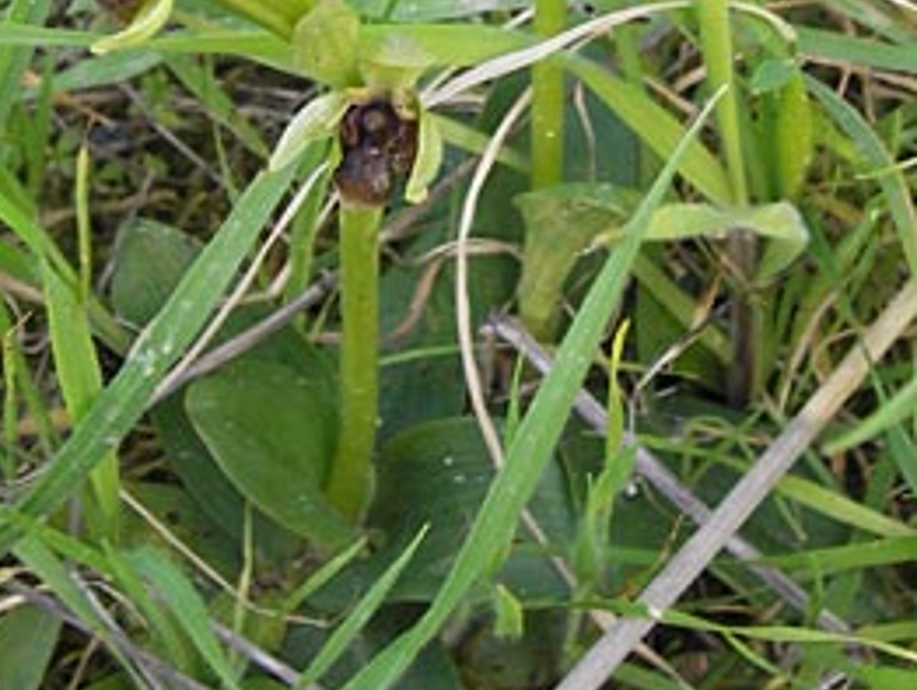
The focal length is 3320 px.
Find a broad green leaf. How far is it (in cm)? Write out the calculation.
Position in the image: (274, 436)
Opposite edges: (243, 355), (320, 544)
Span in pixels = √((320 − 243)² + (544 − 355)²) = 204 px
True span ≈ 2.2 cm
Depth = focal length × true span ÷ span in pixels = 3320 × 2.2 ÷ 204 = 35.8 cm
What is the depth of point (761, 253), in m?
0.369
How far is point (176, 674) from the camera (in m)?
0.339
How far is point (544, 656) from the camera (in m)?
0.360
